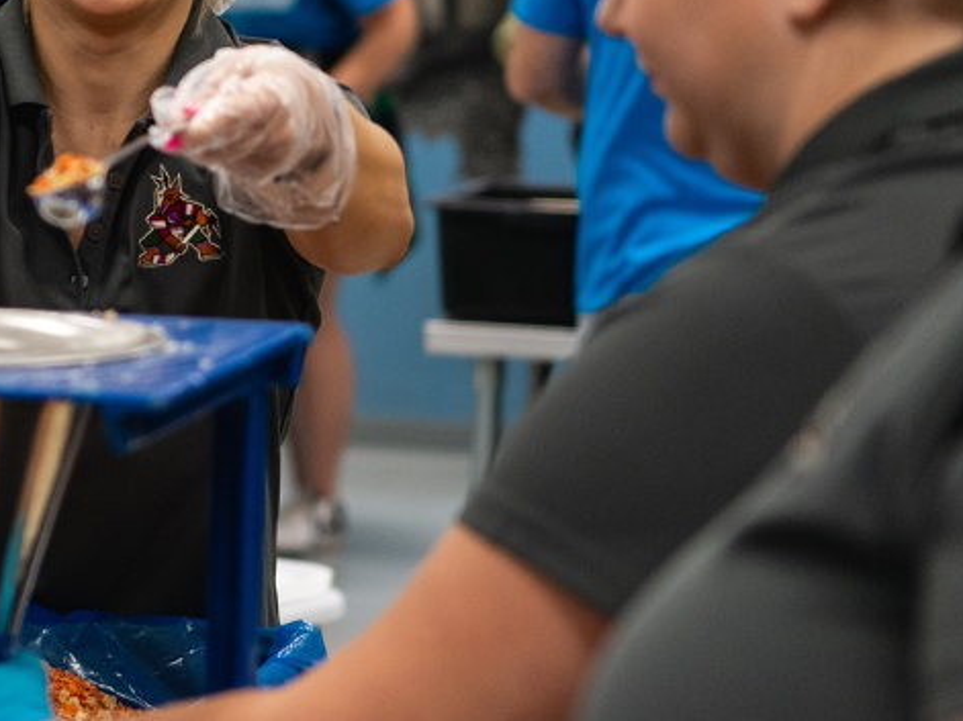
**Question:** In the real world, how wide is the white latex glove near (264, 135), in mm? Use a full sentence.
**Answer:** The white latex glove near (264, 135) measures 118 millimetres across.

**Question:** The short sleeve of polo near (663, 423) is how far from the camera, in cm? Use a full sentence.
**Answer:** Along the camera's viewing axis, the short sleeve of polo near (663, 423) is 135.8 centimetres out.

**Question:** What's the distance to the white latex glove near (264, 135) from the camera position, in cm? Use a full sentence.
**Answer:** The white latex glove near (264, 135) has a depth from the camera of 187.6 centimetres.

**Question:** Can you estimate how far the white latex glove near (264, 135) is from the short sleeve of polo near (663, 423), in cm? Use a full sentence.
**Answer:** As the crow flies, the short sleeve of polo near (663, 423) to the white latex glove near (264, 135) is 56.6 centimetres.

